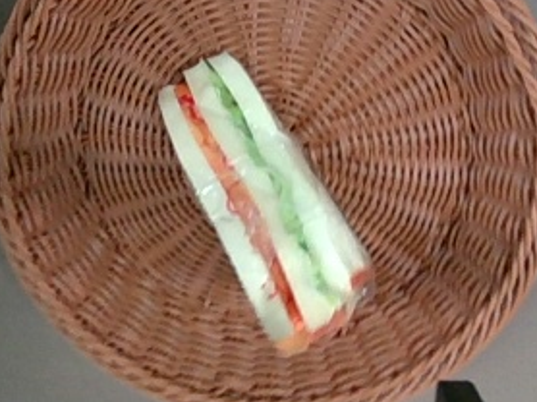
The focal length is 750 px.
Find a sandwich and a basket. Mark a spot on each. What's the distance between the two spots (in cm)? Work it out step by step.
Sandwich: at (261, 200), depth ≈ 34.0 cm
Basket: at (462, 26), depth ≈ 37.1 cm
Offset in the image plane ≈ 13.0 cm
Depth offset = 37.1 - 34.0 = 3.1 cm
Straight-line distance = √(offset in the image plane² + depth offset²) = √(13.0² + 3.1²) = 13.4 cm
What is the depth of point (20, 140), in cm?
38.9
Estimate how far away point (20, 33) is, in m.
0.363
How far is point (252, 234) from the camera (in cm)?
33.3
